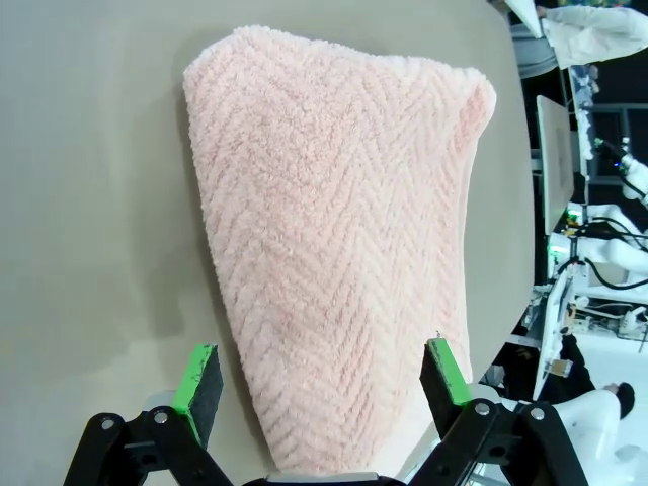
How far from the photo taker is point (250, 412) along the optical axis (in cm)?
20.4

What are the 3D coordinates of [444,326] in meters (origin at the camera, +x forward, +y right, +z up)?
(0.250, 0.087, -0.056)

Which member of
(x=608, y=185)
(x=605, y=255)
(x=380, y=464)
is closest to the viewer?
(x=380, y=464)

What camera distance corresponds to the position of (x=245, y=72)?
14.2 centimetres

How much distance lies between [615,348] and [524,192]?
401.3 centimetres

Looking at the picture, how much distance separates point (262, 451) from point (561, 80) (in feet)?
13.413

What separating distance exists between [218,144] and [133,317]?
8.8 centimetres

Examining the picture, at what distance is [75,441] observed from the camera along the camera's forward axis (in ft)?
0.420

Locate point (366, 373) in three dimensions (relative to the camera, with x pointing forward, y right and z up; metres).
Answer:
(0.180, 0.022, -0.064)

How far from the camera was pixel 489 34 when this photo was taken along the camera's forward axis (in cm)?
47.8

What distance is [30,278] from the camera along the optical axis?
0.385ft

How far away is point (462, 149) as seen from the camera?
0.722 feet

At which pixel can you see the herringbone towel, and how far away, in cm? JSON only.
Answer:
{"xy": [334, 233], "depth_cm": 16.7}

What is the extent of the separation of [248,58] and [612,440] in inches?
31.40

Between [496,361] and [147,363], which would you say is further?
[496,361]

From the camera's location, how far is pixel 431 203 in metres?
0.220

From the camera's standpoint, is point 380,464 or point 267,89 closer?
point 267,89

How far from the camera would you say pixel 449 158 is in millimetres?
218
